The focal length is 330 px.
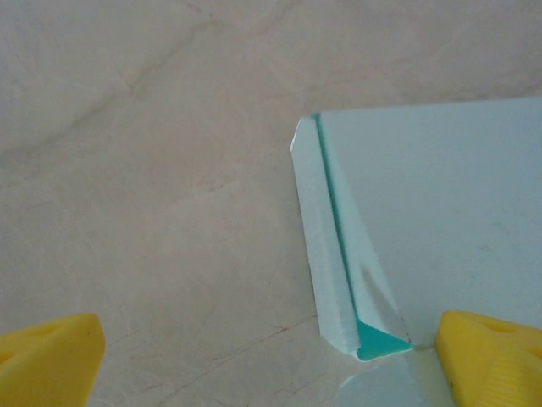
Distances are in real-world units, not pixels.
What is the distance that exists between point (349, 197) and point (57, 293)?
142 mm

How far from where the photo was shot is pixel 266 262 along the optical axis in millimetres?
173

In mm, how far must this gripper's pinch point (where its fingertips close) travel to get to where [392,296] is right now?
49

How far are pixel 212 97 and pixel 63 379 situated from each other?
15.3 centimetres

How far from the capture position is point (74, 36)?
7.39 inches

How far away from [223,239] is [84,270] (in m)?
0.069

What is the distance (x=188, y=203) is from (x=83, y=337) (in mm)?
96

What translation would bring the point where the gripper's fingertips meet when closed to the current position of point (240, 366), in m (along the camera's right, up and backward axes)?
(-0.013, -0.043, -0.067)

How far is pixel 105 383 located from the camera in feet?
0.494

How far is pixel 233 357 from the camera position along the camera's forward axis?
0.160 meters

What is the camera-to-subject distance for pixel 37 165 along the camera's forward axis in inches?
6.64

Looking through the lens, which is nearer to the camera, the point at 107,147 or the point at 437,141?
the point at 437,141

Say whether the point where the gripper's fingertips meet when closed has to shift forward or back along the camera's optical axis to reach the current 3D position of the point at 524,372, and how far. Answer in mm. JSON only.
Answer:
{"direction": "back", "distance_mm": 29}

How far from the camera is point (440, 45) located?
0.221 m

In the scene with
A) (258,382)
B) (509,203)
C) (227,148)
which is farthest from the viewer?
(227,148)

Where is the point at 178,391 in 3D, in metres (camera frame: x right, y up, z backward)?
(-0.041, -0.087, -0.154)

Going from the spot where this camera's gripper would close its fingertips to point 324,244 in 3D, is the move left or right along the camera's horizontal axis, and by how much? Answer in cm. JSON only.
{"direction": "right", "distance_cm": 2.4}

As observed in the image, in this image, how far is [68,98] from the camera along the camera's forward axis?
0.587 feet

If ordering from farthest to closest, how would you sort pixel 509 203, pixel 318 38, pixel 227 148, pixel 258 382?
pixel 318 38
pixel 227 148
pixel 258 382
pixel 509 203

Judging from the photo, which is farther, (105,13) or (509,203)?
(105,13)

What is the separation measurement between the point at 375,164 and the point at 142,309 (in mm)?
127

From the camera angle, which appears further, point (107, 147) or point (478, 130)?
point (107, 147)

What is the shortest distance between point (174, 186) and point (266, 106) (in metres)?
0.070

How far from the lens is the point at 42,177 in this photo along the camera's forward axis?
0.168 metres

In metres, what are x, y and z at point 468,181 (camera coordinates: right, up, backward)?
(0.087, 0.010, -0.141)

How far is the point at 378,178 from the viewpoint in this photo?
0.138 metres

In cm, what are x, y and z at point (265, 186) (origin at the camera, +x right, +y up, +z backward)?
(0.0, 1.0, -18.2)
